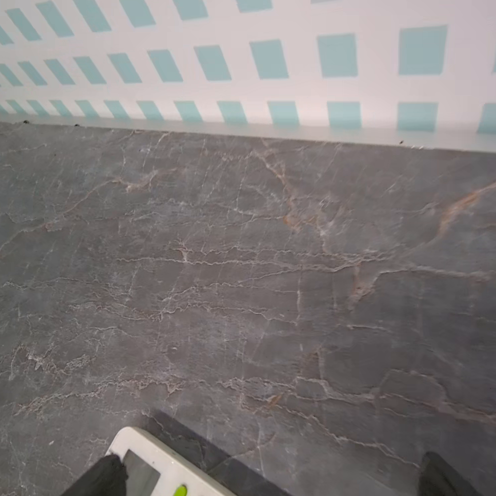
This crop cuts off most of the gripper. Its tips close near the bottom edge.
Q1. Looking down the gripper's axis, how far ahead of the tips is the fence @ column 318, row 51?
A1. 24.7 centimeters

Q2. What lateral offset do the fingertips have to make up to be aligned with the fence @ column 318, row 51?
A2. Right: 4.0 centimeters

